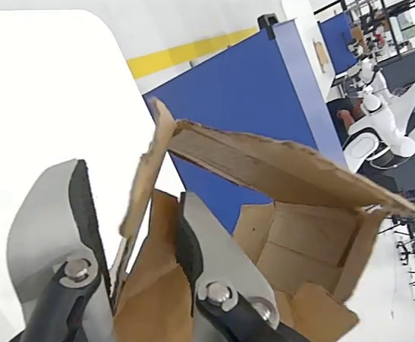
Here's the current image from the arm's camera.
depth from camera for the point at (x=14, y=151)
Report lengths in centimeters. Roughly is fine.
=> 36 cm
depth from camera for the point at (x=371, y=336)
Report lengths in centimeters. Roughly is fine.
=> 430 cm
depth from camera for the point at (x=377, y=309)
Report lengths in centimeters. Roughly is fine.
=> 472 cm
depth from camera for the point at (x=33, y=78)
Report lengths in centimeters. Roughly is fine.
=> 41 cm
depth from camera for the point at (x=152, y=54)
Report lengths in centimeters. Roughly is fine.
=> 197 cm
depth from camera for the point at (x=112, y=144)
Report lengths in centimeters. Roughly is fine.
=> 49 cm
